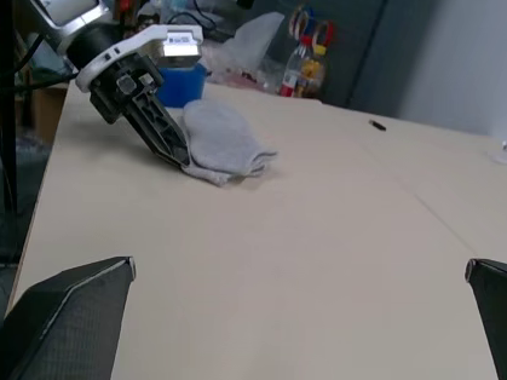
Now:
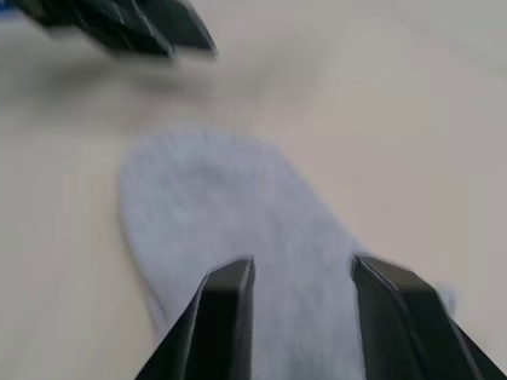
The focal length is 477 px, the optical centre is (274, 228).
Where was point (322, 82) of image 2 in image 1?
[366, 226]
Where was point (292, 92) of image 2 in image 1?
[346, 225]
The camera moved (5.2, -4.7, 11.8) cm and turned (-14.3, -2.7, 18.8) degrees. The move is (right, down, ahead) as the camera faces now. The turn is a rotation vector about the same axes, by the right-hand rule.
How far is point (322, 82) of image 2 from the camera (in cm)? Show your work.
Match in image 1: (366, 226)
Lens distortion: small
Corrected for the turn = (366, 226) rotated by (14.3, 2.7, -18.8) degrees = (368, 70)
Disparity in x = 368 - 322 = 46 px
Pixels from centre = 368 - 274 = 94 px
Depth = (focal length × move right - pixels from centre × move ahead) / disparity = (477 × 5.2 - 94 × 11.8) / 46 = (2480.4 - 1109.2) / 46 = 1371.2 / 46 = 29.8 cm
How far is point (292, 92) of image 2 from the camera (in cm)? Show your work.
Match in image 1: (346, 225)
Lens distortion: small
Corrected for the turn = (346, 225) rotated by (14.3, 2.7, -18.8) degrees = (347, 76)
Disparity in x = 347 - 292 = 55 px
Pixels from centre = 347 - 274 = 73 px
Depth = (focal length × move right - pixels from centre × move ahead) / disparity = (477 × 5.2 - 73 × 11.8) / 55 = (2480.4 - 861.4) / 55 = 1619 / 55 = 29.4 cm
